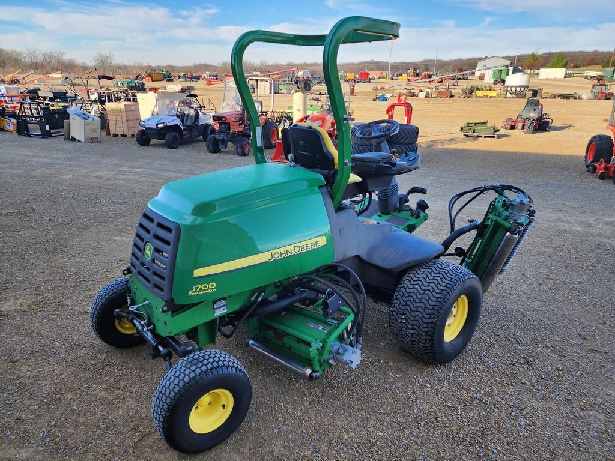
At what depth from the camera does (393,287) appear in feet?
11.0

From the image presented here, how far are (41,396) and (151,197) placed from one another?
5.29m

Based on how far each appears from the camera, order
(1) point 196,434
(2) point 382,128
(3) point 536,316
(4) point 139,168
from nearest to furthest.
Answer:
(1) point 196,434
(3) point 536,316
(2) point 382,128
(4) point 139,168

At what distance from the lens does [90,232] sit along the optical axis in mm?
5914

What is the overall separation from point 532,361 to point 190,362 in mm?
2486

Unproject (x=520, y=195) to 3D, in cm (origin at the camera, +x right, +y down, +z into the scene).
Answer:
(173, -29, 348)

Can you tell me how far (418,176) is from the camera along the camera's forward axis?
9.33 meters

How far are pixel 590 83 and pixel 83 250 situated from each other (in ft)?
186

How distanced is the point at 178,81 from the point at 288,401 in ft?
198

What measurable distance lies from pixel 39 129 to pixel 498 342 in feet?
65.8

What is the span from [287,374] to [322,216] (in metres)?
1.16

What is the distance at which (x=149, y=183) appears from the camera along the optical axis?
8766mm

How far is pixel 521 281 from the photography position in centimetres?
444

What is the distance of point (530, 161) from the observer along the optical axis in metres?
10.9

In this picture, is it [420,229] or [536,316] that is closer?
[536,316]

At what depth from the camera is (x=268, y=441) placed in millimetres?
2477

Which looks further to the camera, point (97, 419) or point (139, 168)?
point (139, 168)

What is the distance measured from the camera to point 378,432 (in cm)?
254

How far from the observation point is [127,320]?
311 centimetres

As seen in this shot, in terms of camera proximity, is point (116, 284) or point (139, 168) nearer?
point (116, 284)

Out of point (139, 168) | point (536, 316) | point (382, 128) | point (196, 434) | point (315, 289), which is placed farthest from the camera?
point (139, 168)

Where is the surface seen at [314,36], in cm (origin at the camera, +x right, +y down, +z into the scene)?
(5, -144, 318)

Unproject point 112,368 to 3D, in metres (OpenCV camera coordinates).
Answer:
(-1.41, 1.00, 3.09)
